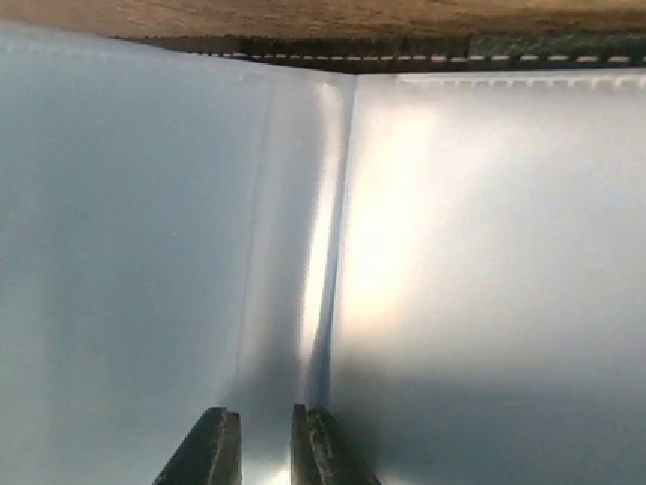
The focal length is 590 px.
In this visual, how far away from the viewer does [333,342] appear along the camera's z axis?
9.4 centimetres

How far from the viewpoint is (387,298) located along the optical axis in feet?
0.29

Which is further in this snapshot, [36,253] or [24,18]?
[24,18]

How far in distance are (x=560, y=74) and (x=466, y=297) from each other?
0.03 m

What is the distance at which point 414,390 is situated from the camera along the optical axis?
86 millimetres

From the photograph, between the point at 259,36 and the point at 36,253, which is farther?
the point at 259,36

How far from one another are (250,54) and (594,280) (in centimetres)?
6.7

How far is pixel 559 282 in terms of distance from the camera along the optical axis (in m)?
0.07

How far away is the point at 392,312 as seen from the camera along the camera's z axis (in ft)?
0.28

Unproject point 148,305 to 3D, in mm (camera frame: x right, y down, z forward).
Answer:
(-25, 9, 81)

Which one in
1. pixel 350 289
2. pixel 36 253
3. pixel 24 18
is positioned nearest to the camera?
pixel 36 253

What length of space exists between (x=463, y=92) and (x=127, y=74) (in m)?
0.04

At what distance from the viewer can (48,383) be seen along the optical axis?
0.07m

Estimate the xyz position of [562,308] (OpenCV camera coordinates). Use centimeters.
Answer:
(2.8, 0.8, 7.3)

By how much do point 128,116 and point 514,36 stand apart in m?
0.05

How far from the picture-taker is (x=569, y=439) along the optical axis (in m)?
0.07

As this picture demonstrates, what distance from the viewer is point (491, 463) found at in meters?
0.08

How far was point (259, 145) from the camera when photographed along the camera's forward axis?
8.7cm

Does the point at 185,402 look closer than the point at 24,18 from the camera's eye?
Yes

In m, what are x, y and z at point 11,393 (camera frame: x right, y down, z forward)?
(-0.040, 0.019, 0.071)

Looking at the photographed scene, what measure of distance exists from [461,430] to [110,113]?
0.203 ft

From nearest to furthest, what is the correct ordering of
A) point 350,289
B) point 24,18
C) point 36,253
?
point 36,253
point 350,289
point 24,18
